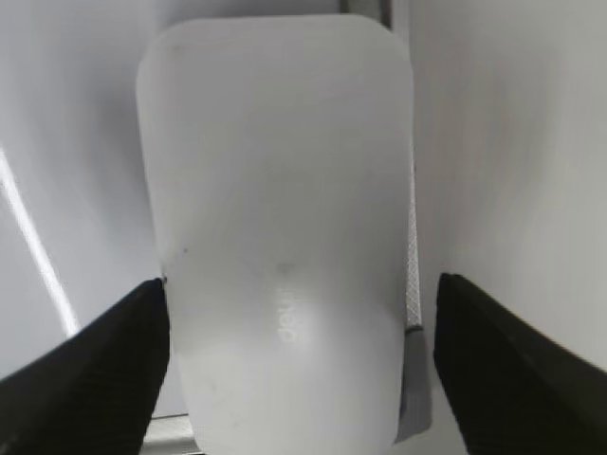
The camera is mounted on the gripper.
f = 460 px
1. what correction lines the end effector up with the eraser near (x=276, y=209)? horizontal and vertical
Left 0.2 in; up 1.0 in.
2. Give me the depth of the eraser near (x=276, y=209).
4.5 in.
